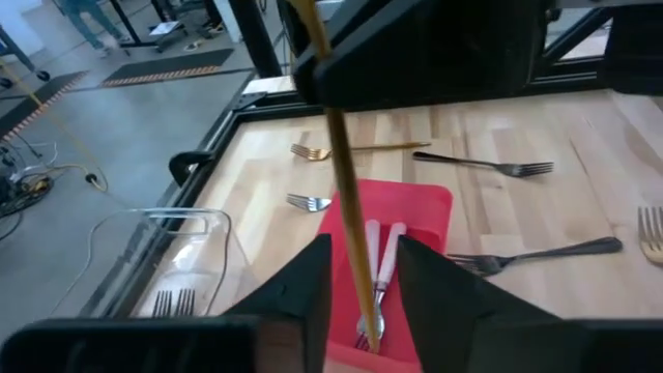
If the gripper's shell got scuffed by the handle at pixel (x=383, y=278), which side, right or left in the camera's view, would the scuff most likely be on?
right
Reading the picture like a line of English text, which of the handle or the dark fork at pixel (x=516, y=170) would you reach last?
the dark fork
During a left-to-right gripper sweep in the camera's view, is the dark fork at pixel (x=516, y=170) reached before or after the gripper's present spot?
after
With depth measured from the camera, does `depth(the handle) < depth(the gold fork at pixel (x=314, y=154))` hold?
yes
